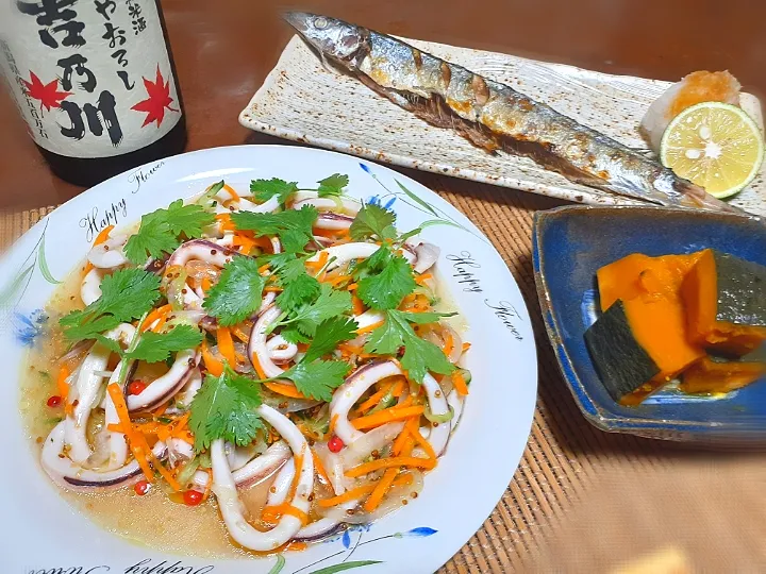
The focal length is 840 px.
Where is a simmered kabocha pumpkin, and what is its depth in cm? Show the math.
Pixel: (642, 325)
Edges: (630, 403), (651, 257)
Size in the image = √((651 − 630)² + (403 − 257)²) = 148 px
True size ≈ 5.7 cm
Depth = focal length × true size ÷ size in the image = 840 × 5.7 ÷ 148 = 32.4 cm
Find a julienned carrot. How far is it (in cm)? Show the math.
Pixel: (130, 431)
Edges: (111, 384), (151, 482)
Size in the image = √((151 − 111)² + (482 − 384)²) = 106 px
True size ≈ 3.7 cm
Depth = focal length × true size ÷ size in the image = 840 × 3.7 ÷ 106 = 29.3 cm
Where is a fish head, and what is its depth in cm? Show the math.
Pixel: (329, 35)
Edges: (285, 14), (361, 50)
Size in the image = √((361 − 285)² + (50 − 14)²) = 84 px
True size ≈ 5.1 cm
Depth = focal length × true size ÷ size in the image = 840 × 5.1 ÷ 84 = 51.0 cm
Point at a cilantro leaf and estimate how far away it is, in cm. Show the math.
Pixel: (114, 304)
Edges: (65, 335), (157, 276)
Size in the image = √((157 − 65)² + (335 − 276)²) = 109 px
True size ≈ 4.0 cm
Depth = focal length × true size ÷ size in the image = 840 × 4.0 ÷ 109 = 30.8 cm
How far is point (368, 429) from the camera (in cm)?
29.7
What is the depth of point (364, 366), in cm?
30.4
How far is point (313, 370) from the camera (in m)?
0.29
